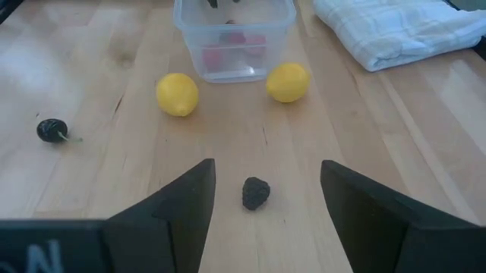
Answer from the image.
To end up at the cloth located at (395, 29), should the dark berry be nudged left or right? right
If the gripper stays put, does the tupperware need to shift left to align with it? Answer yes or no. No.
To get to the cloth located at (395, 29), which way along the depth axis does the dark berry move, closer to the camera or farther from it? farther
